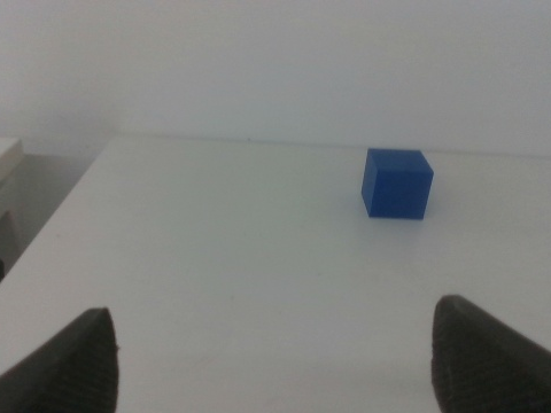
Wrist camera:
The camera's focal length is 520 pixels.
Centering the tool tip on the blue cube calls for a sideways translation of 11.7 centimeters right.
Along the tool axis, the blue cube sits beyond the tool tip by 33.9 centimeters.
